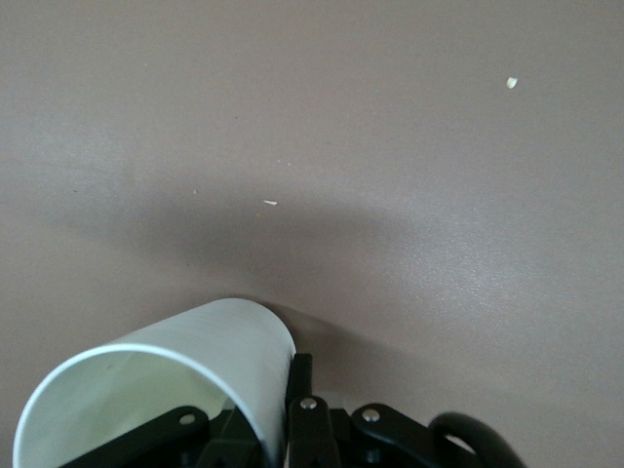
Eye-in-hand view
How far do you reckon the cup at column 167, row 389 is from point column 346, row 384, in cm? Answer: 8.1
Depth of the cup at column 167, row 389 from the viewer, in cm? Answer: 16.5
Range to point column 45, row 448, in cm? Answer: 11.2
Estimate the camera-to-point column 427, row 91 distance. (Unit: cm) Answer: 17.6
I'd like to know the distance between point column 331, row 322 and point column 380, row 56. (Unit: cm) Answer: 12.9
